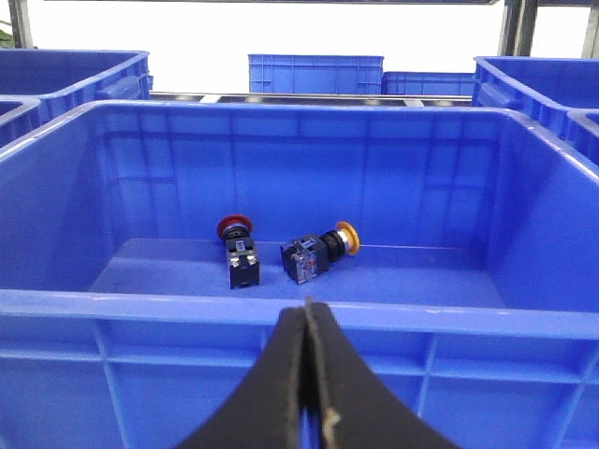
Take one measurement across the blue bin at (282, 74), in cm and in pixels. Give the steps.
Actual span ≈ 42.1 cm
Edge pixels: (250, 73), (381, 75)
Span in pixels = √((381 − 250)² + (75 − 73)²) = 131 px
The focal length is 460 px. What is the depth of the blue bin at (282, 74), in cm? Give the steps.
Distance from the camera = focal length × actual span ÷ span in pixels = 460 × 42.1 ÷ 131 = 147.8 cm
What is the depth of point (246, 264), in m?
0.449
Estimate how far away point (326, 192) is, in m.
0.500
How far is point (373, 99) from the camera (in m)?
1.129
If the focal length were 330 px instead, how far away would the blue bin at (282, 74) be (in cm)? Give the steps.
Distance from the camera = focal length × actual span ÷ span in pixels = 330 × 42.1 ÷ 131 = 106.1 cm
